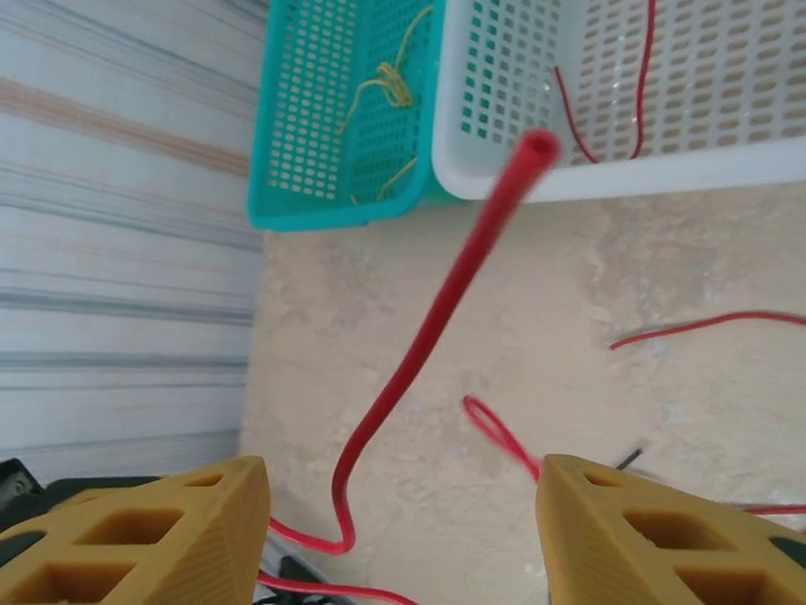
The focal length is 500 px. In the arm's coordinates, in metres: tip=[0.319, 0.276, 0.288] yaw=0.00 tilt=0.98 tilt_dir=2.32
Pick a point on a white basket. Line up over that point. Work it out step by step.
White basket: at (726, 82)
Spot straight below the gripper: (746, 421)
Error right in the image ≈ 0.014 m (as if seen from straight overhead; perspective puts the point's pixel left of the landing spot)
Error up in the image ≈ 0.201 m
Image right, in the arm's axes = (cos(yaw), sin(yaw)) = (cos(0.00), sin(0.00)) = (1.000, 0.000)
Image up, in the arm's axes = (-sin(yaw), cos(yaw)) = (0.000, 1.000)
Move = error right · image right + error up · image up = 0.014 · (1.000, 0.000) + 0.201 · (0.000, 1.000) = (0.014, 0.201) m
Goal = tip + move = (0.319, 0.276) + (0.014, 0.201) = (0.333, 0.477) m
Distance to move = √(0.014² + 0.201²) = 0.201 m
Already lined up (within 0.02 m)? 0.201 ≥ 0.02, so no
